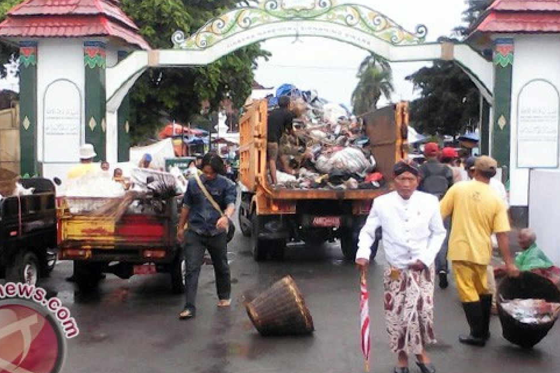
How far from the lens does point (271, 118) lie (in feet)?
38.6

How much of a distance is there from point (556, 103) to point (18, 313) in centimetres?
1225

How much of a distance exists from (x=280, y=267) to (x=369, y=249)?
5415mm

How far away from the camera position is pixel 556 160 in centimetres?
1504

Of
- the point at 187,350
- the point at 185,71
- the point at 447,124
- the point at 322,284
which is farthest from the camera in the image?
the point at 447,124

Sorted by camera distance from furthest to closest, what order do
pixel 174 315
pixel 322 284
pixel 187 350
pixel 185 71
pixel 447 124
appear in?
pixel 447 124 > pixel 185 71 > pixel 322 284 > pixel 174 315 > pixel 187 350

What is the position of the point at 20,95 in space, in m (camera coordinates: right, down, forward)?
(-5.33, -1.87, 15.32)

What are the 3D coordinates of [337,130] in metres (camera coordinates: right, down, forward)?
(1.09, -1.06, 13.96)

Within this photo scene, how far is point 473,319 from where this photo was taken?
642 cm

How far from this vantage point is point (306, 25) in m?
14.9

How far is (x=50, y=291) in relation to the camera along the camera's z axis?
29.5 feet

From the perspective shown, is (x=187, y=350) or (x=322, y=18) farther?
(x=322, y=18)

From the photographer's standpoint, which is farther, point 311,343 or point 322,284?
point 322,284

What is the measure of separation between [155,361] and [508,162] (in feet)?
35.4

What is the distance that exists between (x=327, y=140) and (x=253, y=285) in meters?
4.68

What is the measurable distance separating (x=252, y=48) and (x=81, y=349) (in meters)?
20.5

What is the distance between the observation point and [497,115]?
589 inches

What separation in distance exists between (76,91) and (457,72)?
2002cm

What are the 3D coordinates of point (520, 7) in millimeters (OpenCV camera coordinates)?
(4767, -3559, 14670)

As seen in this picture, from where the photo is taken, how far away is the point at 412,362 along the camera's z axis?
5980mm

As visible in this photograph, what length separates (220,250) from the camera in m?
7.80

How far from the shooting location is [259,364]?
596 centimetres

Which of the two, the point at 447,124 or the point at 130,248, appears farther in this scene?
the point at 447,124
